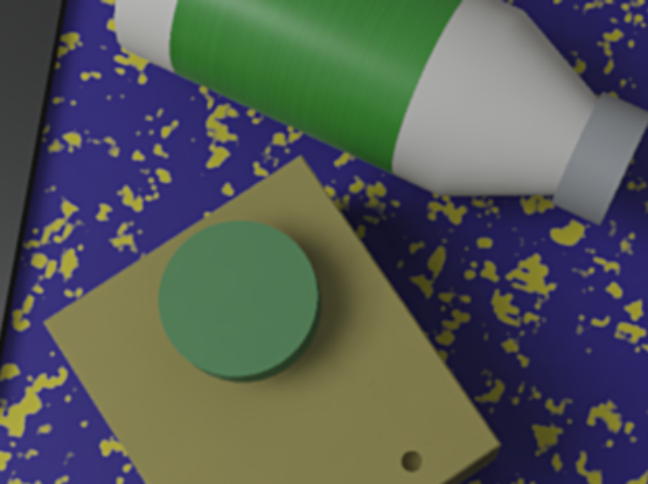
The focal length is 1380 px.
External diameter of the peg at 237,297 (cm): 4
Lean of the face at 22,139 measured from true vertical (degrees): 90
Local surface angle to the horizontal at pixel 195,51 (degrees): 61
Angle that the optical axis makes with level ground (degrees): 76
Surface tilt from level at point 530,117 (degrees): 28
